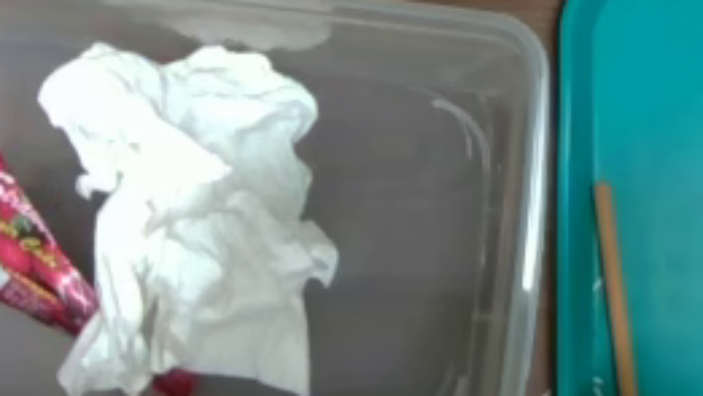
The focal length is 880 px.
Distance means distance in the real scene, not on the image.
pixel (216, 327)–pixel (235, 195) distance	52 millimetres
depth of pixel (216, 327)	356 millimetres
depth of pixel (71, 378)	357 millimetres
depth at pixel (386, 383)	388 millimetres
